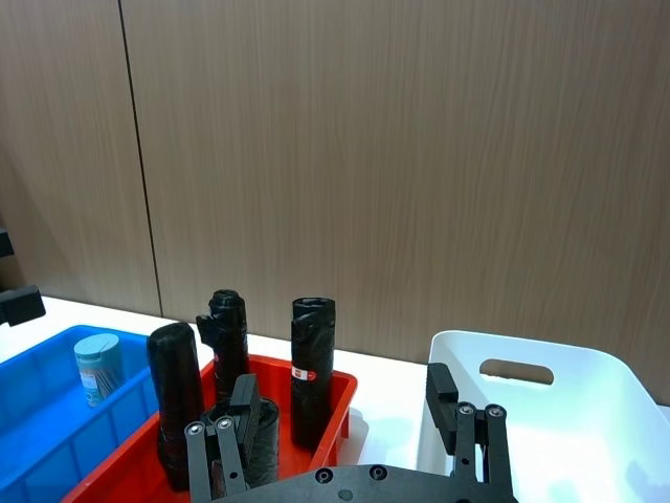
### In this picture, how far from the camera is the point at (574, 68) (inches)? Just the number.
17.8

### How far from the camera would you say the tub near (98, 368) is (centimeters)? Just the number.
48.5

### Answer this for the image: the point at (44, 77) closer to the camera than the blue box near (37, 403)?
no

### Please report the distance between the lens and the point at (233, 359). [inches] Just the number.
18.0

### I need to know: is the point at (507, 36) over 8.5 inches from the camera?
yes

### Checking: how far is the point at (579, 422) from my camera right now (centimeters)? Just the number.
45.2

